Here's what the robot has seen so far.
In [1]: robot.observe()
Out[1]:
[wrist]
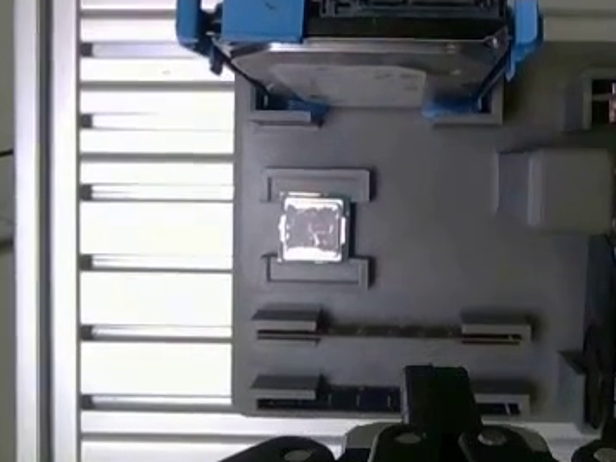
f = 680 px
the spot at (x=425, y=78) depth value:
264 millimetres
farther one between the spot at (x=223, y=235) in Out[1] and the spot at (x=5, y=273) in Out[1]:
the spot at (x=5, y=273) in Out[1]
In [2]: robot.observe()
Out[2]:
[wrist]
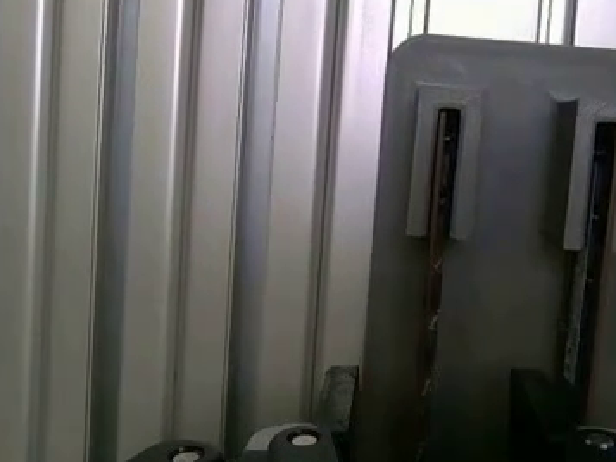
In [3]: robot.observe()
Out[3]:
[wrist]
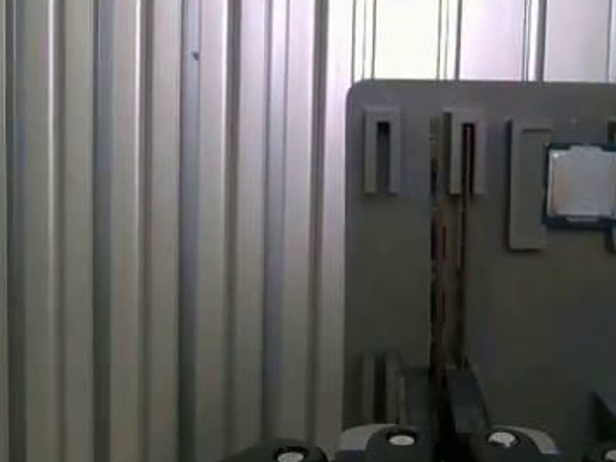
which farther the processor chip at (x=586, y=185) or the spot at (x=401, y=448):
the processor chip at (x=586, y=185)
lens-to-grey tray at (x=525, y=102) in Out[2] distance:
165 millimetres
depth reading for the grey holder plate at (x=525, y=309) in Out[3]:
307 millimetres
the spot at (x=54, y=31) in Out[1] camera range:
386 millimetres
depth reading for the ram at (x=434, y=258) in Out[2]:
170 millimetres
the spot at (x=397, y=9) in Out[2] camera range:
175 millimetres
